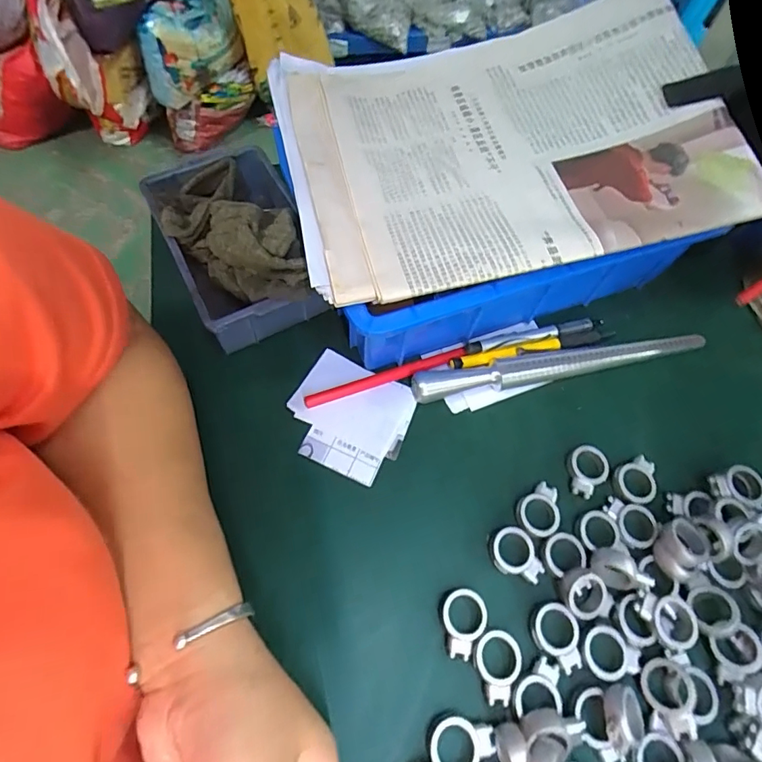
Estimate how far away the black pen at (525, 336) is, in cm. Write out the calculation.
Opposite edges: (464, 348), (601, 321)
Physical size across the line of sight ≈ 10.7 cm
Size in the image = √((601 - 464)² + (348 - 321)²) = 140 px
Focal length ≈ 480 px
Depth = focal length · physical size / size in the image = 480 · 10.7 / 140 = 36.7 cm
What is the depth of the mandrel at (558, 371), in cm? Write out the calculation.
Opposite edges: (411, 389), (704, 339)
Physical size across the line of sight ≈ 22.2 cm
Size in the image = √((704 - 411)² + (389 - 339)²) = 297 px
Depth = focal length · physical size / size in the image = 480 · 22.2 / 297 = 35.9 cm
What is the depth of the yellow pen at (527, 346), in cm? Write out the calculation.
Opposite edges: (448, 364), (603, 333)
Physical size across the line of sight ≈ 12.0 cm
Size in the image = √((603 - 448)² + (364 - 333)²) = 158 px
Depth = focal length · physical size / size in the image = 480 · 12.0 / 158 = 36.5 cm
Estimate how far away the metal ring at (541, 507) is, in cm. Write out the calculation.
Opposite edges: (542, 481), (542, 539)
Physical size across the line of sight ≈ 3.7 cm
Size in the image = 539 - 481 = 58 px
Depth = focal length · physical size / size in the image = 480 · 3.7 / 58 = 30.6 cm
